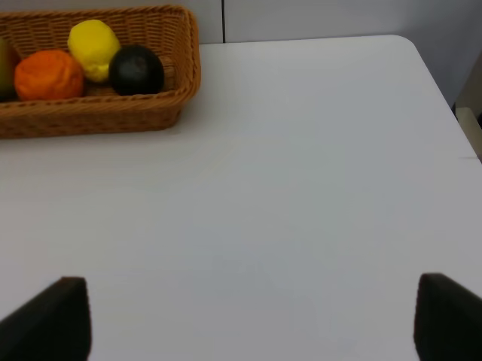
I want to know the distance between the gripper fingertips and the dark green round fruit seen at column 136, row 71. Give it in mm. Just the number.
439

